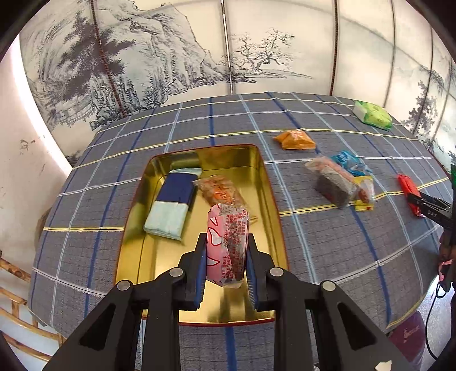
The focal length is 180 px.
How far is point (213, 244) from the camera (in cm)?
9.7
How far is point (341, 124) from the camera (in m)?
0.40
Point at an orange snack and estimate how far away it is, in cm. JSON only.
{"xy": [293, 139], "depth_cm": 30.4}
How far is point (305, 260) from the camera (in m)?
0.19
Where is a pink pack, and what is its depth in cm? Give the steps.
Location: (227, 221)
Opposite edges: (206, 244), (246, 246)
Size in the image = √((246 − 206)² + (246 − 244)²) = 40 px
True size ≈ 2.3 cm
Depth = focal length × true size ÷ size in the image = 180 × 2.3 ÷ 40 = 10.3 cm
